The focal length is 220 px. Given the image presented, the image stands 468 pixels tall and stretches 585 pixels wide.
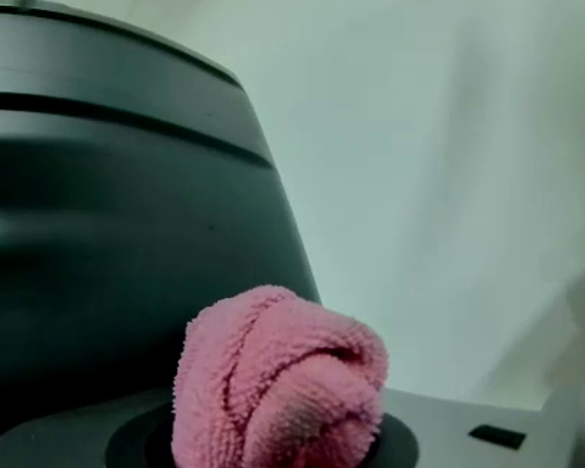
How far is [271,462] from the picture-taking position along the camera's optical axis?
0.129ft

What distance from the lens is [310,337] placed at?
58 mm

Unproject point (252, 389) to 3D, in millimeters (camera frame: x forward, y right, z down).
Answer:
(49, -10, 42)

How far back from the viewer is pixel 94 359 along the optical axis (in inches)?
2.17

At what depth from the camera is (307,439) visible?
0.145 ft

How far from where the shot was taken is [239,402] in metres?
0.048

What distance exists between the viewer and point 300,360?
0.181ft

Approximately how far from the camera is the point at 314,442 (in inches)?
1.76

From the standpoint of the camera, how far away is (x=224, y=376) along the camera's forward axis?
0.051 metres

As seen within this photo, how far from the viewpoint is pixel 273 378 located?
5.2 cm
